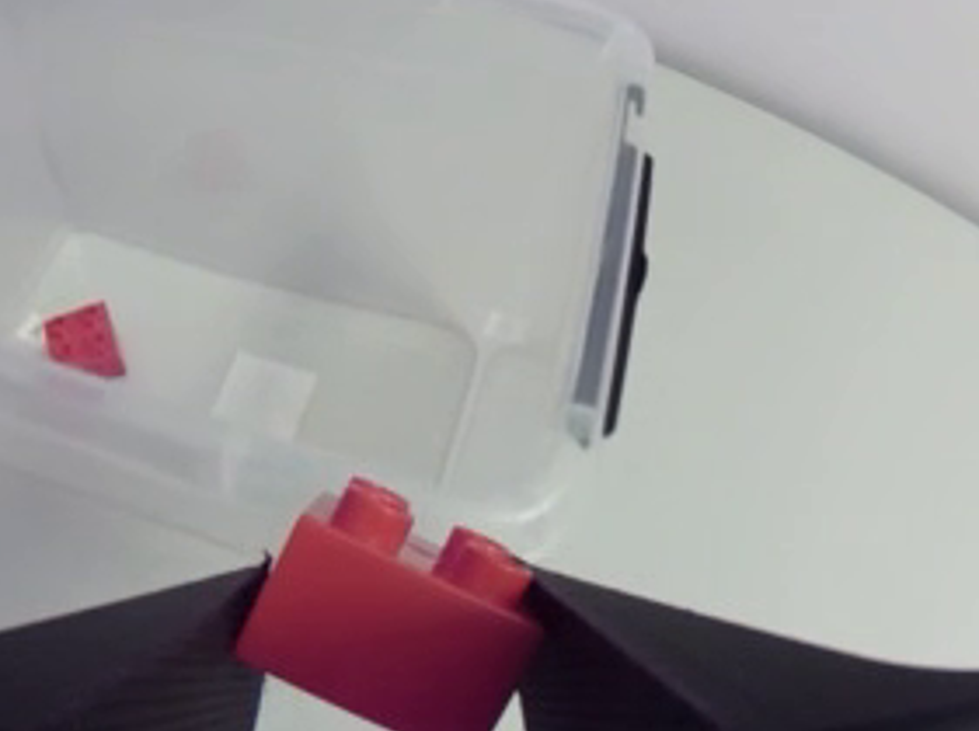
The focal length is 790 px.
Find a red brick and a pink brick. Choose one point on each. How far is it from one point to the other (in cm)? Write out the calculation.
Red brick: pixel (374, 603), depth: about 9.1 cm
Pink brick: pixel (85, 339), depth: about 34.9 cm
Difference across the image: about 15.0 cm
Depth difference = 34.9 - 9.1 = 25.8 cm
Distance = sqrt(difference across the image^2 + depth difference^2) = sqrt(15.0^2 + 25.8^2) = 29.8 cm
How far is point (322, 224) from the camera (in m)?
0.34
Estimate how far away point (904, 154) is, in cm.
47.5
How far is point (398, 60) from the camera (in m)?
0.27
